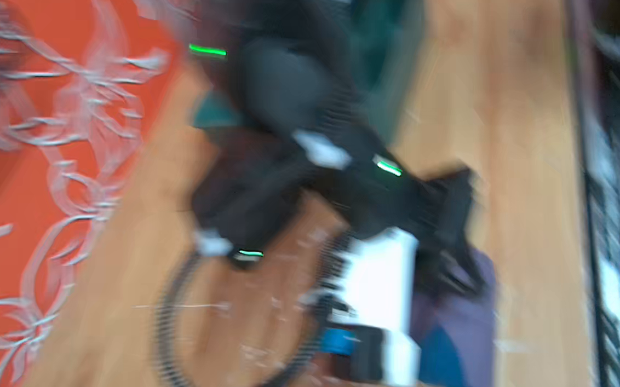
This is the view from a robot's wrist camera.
Looking at this photo, what's the depth of the point at (393, 226) (centimeters)? Answer: 25.3 centimeters
Looking at this photo, what's the depth of the point at (67, 310) (centimeters)? Answer: 55.7 centimeters
Looking at this photo, what's the depth of the point at (144, 151) (centimeters)? Answer: 71.6 centimeters
Looking at this photo, what's the depth of the point at (105, 151) (centimeters)? Answer: 71.2 centimeters
Looking at this photo, what's the depth of the point at (232, 37) (centimeters)? Answer: 16.9 centimeters
